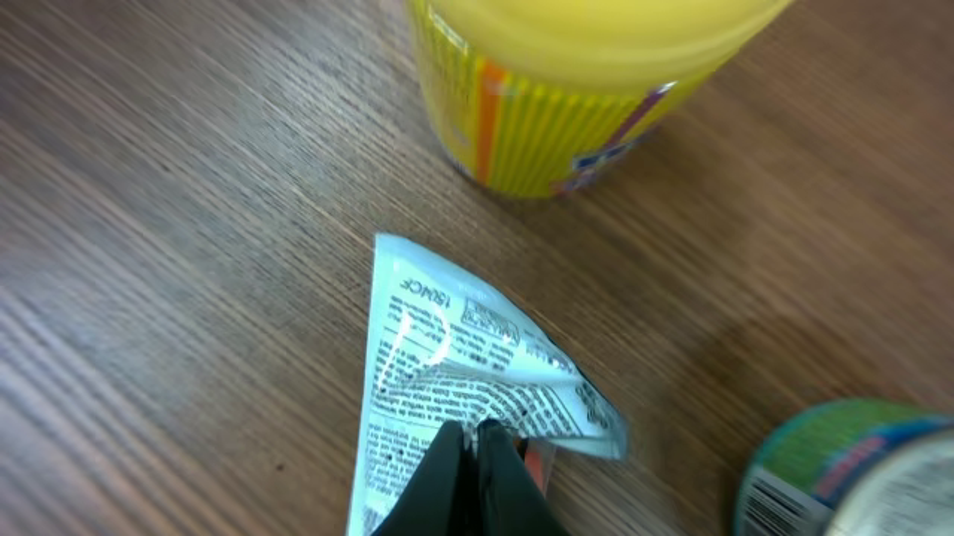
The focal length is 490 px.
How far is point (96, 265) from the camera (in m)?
0.135
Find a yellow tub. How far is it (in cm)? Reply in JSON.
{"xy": [580, 90], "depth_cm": 6.5}
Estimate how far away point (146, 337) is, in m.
0.134
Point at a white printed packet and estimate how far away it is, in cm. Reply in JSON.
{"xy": [446, 350], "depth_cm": 12.3}
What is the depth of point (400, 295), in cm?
12.6
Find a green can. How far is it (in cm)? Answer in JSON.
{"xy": [863, 477], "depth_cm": 10.1}
